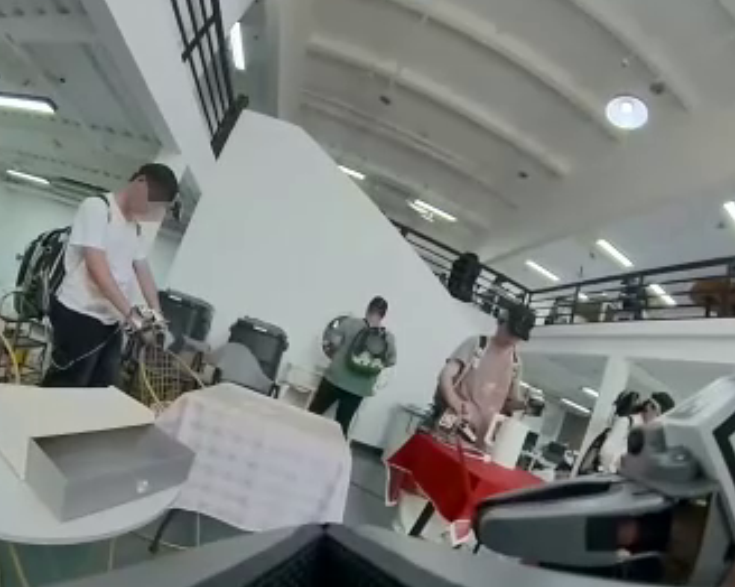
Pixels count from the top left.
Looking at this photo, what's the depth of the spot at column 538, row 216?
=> about 7.53 m
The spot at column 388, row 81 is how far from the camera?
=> about 6.00 m
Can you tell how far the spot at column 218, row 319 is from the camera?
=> about 3.69 m
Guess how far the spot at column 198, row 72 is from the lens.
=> about 3.01 m
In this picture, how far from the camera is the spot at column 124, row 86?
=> about 2.49 m
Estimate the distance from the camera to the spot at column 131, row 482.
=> about 0.34 m
